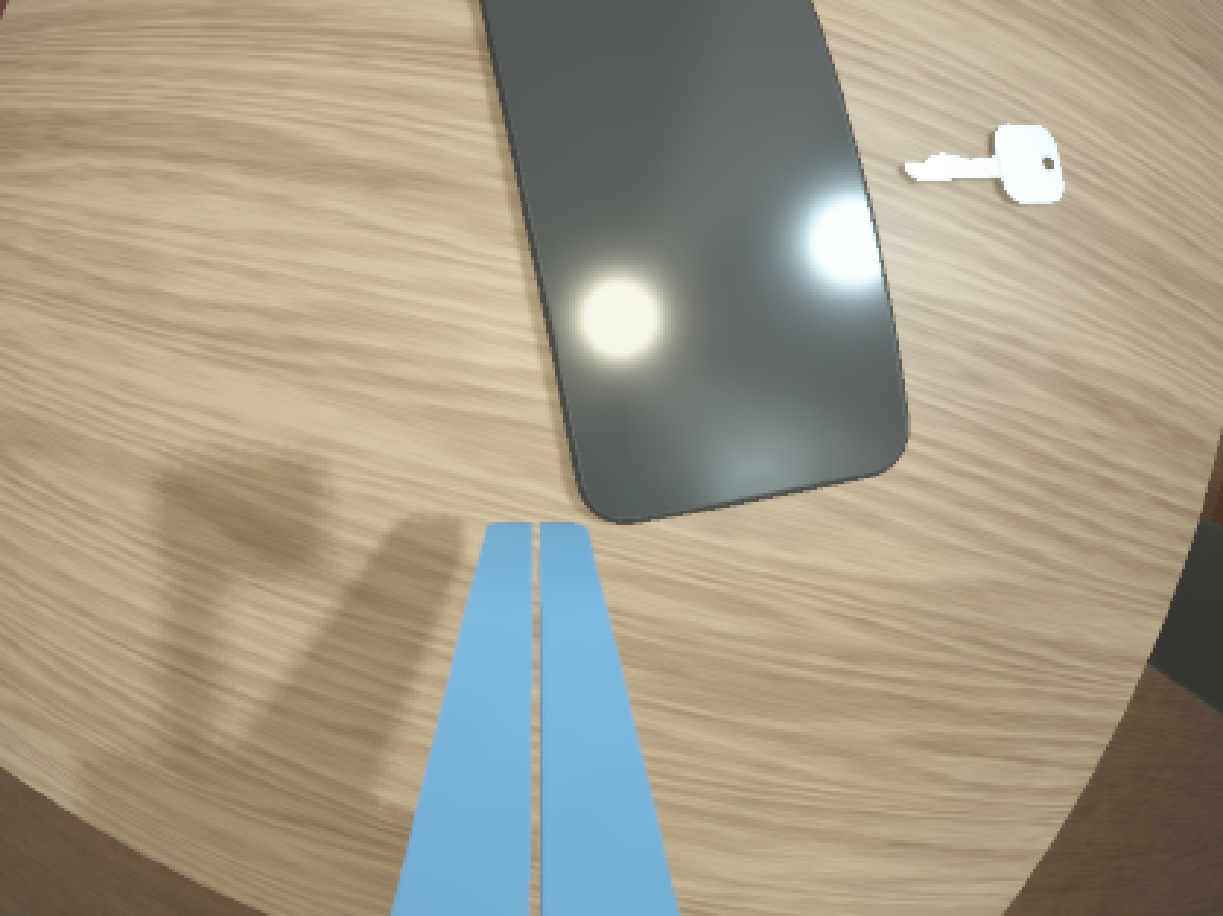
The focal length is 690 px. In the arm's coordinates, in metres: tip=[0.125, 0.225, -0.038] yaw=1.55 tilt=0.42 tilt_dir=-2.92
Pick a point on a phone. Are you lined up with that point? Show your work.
Phone: at (687, 188)
Going straight down, the gripper lands at: (563, 464)
Error right in the picture: about 0.027 m
Error up in the picture: about 0.062 m
Picture right, in the arm's axes = (cos(yaw), sin(yaw)) = (cos(1.55), sin(1.55)) = (0.021, 1.000)
Picture up, in the arm's axes = (-sin(yaw), cos(yaw)) = (-1.000, 0.021)
Move = error right * picture right + error up * picture up = 0.027 * (0.021, 1.000) + 0.062 * (-1.000, 0.021) = (-0.061, 0.028) m
Target = tip + move = (0.125, 0.225) + (-0.061, 0.028) = (0.064, 0.253) m
Distance to move = sqrt((-0.061)^2 + 0.028^2) = 0.067 m
Lined up (within 0.02 m)? 0.067 >= 0.02, so no
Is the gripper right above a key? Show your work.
Key: at (1005, 164)
Going straight down, the gripper lands at: (563, 464)
Error right in the picture: about 0.109 m
Error up in the picture: about 0.076 m
Picture right, in the arm's axes = (cos(yaw), sin(yaw)) = (cos(1.55), sin(1.55)) = (0.021, 1.000)
Picture up, in the arm's axes = (-sin(yaw), cos(yaw)) = (-1.000, 0.021)
Move = error right * picture right + error up * picture up = 0.109 * (0.021, 1.000) + 0.076 * (-1.000, 0.021) = (-0.074, 0.111) m
Target = tip + move = (0.125, 0.225) + (-0.074, 0.111) = (0.051, 0.336) m
Distance to move = sqrt((-0.074)^2 + 0.111^2) = 0.133 m
Lined up (within 0.02 m)? 0.133 >= 0.02, so no
